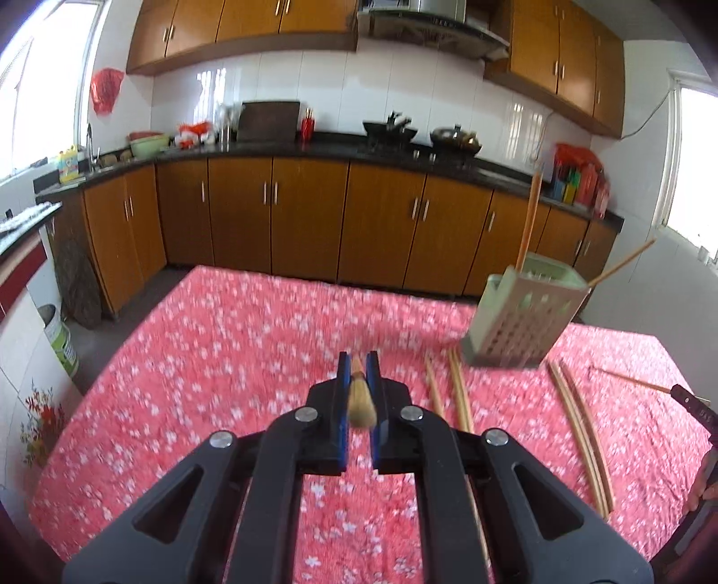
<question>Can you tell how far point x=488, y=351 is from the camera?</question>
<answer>33.0 centimetres</answer>
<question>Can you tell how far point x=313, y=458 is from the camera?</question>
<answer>6.0 centimetres</answer>
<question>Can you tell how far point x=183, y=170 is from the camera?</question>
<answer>123.5 centimetres</answer>
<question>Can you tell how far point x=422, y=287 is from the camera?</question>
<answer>163.6 centimetres</answer>
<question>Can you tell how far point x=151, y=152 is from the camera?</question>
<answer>135.3 centimetres</answer>
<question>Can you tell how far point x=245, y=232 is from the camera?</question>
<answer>144.9 centimetres</answer>
